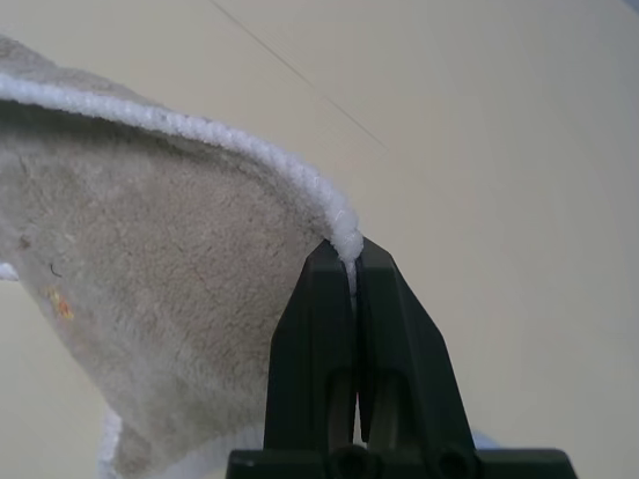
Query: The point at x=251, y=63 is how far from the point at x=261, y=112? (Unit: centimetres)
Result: 3.9 centimetres
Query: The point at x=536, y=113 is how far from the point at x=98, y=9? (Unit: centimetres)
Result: 40.3 centimetres
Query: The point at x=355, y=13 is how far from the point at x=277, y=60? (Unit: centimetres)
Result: 10.7 centimetres
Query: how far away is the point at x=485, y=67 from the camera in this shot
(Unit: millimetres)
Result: 451 millimetres
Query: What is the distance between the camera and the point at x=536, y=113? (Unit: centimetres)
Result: 46.0 centimetres
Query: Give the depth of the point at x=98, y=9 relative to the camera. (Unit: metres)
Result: 0.273 metres
